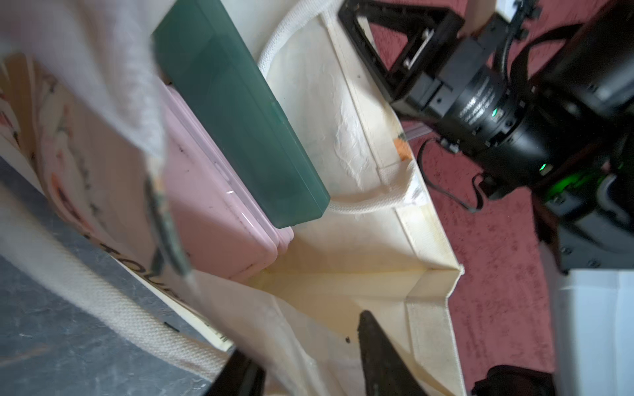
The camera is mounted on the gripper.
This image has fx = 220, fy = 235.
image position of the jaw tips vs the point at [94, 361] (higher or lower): higher
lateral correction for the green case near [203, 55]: left
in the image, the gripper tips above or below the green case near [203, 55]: below
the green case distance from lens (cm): 15.8
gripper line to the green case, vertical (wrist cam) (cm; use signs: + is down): -10.1
